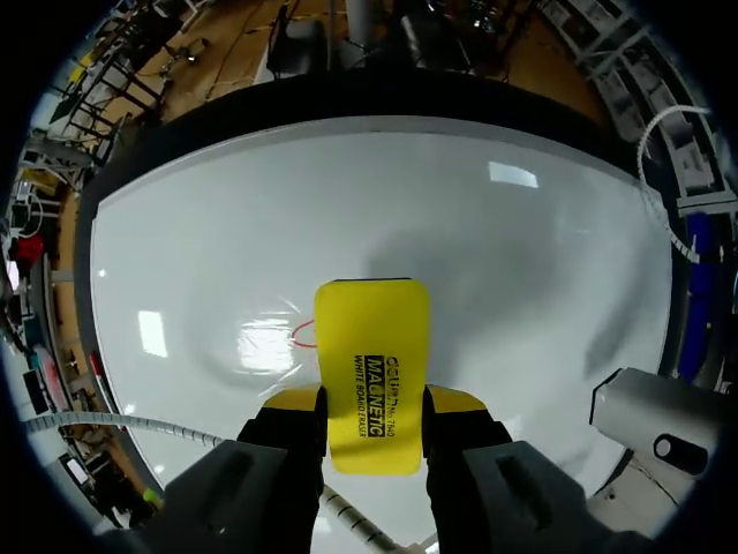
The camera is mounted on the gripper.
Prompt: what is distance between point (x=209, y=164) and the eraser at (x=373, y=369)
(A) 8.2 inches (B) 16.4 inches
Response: A

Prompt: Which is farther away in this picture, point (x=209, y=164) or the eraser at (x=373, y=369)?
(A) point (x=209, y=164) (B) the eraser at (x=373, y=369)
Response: A

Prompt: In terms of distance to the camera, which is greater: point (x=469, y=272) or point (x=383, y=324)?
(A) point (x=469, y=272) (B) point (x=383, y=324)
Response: A

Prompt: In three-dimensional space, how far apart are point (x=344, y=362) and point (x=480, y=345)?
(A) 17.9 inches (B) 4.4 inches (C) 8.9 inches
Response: B

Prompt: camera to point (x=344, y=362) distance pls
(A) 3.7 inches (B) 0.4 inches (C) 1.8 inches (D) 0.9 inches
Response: A

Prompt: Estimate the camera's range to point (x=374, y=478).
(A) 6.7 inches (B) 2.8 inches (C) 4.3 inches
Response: A

